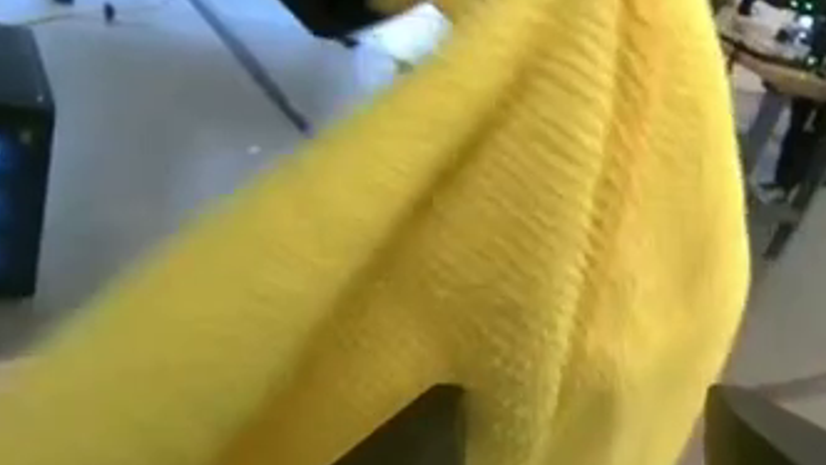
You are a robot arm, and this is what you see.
Please state the horizontal and vertical adjustment that aligns the gripper's axis with the yellow cloth at pixel 491,244.
Left by 0.015 m, then up by 0.025 m
